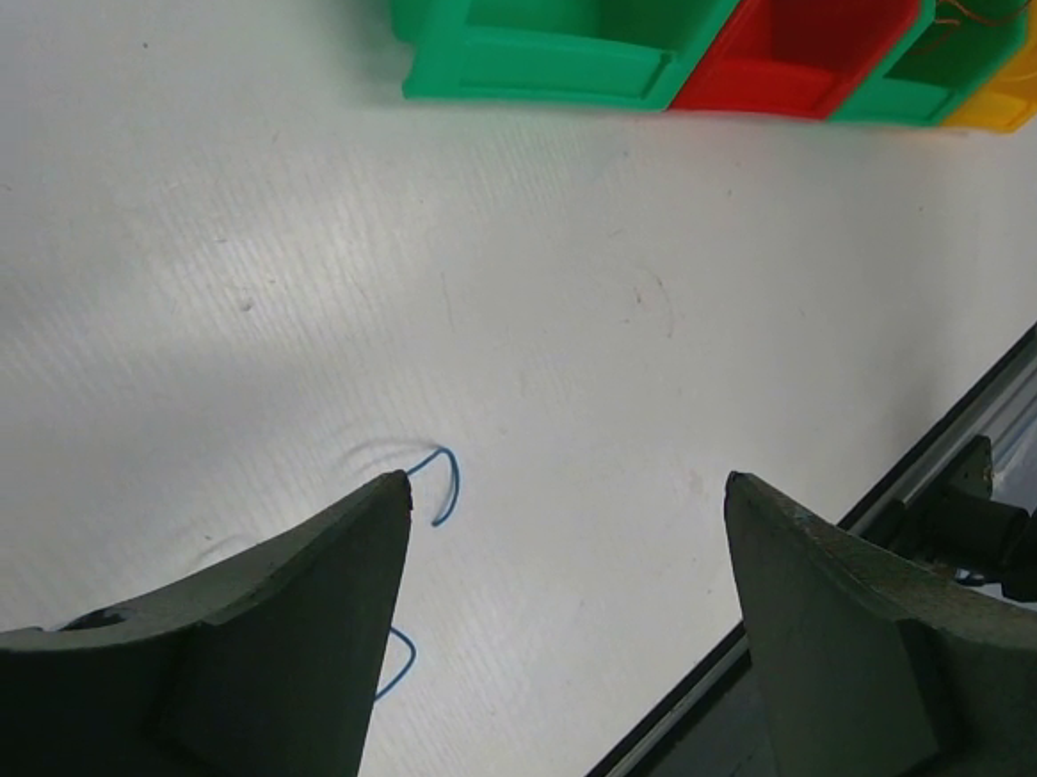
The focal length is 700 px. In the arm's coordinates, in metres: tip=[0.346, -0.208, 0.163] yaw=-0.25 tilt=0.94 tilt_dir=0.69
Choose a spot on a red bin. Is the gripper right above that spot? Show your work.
Red bin: pixel (808, 32)
Going straight down, the gripper lands at: (323, 400)
Gap right in the image ≈ 0.248 m
Gap up in the image ≈ 0.171 m
Image right, in the arm's axes = (cos(yaw), sin(yaw)) = (cos(-0.25), sin(-0.25)) = (0.969, -0.247)
Image up, in the arm's axes = (-sin(yaw), cos(yaw)) = (0.247, 0.969)
Move = gap right × image right + gap up × image up = 0.248 × (0.969, -0.247) + 0.171 × (0.247, 0.969) = (0.283, 0.104) m
Target = tip + move = (0.346, -0.208) + (0.283, 0.104) = (0.629, -0.104) m
Length of the move = √(0.283² + 0.104²) = 0.302 m
Lined up (within 0.02 m)? 0.302 ≥ 0.02, so no
